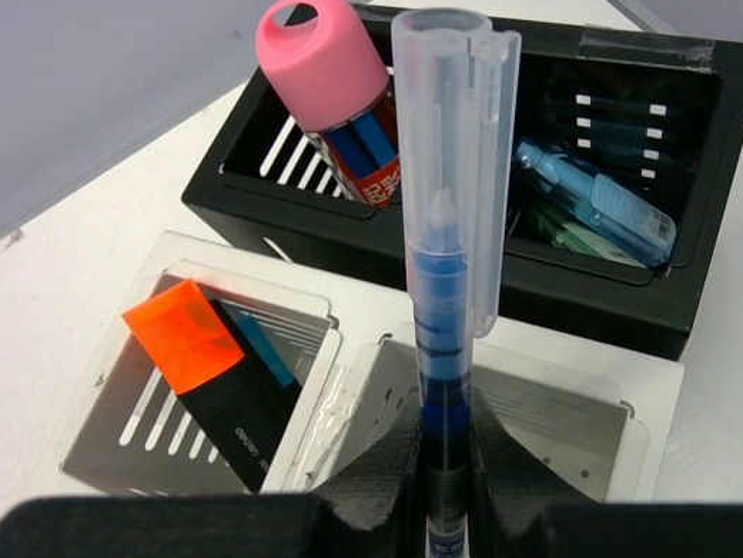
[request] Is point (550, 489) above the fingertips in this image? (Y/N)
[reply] N
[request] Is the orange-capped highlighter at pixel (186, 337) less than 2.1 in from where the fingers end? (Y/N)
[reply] N
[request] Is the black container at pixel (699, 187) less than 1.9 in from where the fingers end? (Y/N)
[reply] N
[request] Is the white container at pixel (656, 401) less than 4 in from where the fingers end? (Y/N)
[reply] Y
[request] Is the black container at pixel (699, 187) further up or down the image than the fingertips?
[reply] up
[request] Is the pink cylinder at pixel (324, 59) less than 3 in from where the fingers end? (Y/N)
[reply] N
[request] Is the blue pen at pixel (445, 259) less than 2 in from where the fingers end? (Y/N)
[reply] N
